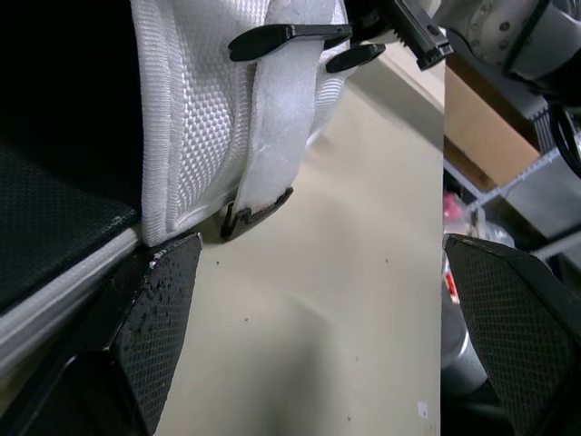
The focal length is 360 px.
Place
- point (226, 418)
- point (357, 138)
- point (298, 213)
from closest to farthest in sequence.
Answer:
point (226, 418) → point (298, 213) → point (357, 138)

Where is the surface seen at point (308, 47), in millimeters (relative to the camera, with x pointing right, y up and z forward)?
(4, 42, 89)

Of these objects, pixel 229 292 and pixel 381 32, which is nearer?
pixel 229 292

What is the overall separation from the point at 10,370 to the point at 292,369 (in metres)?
0.063

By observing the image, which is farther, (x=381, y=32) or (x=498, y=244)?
(x=381, y=32)

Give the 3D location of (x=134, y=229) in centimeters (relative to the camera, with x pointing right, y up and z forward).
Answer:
(-3.3, -0.2, 7.4)

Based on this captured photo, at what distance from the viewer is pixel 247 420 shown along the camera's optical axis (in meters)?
0.082

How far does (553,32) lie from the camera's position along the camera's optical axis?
214 mm

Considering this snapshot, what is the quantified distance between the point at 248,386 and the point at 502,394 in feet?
0.183

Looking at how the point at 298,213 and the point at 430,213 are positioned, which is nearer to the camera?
the point at 298,213

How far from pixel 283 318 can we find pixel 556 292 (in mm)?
66

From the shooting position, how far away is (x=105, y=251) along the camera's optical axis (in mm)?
68

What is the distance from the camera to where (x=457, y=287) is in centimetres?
9.4

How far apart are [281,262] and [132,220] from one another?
5.3 centimetres

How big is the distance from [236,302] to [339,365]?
37mm

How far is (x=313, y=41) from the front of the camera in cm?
8.8

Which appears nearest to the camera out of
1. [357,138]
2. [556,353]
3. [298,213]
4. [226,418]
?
[556,353]

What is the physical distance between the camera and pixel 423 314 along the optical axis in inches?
5.49

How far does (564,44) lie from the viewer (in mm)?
219

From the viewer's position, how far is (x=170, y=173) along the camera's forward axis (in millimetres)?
70

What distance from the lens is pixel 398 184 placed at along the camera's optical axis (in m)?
0.184

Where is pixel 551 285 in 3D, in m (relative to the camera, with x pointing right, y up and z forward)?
(0.048, -0.013, 0.065)

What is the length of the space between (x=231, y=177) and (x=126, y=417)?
2.25 inches
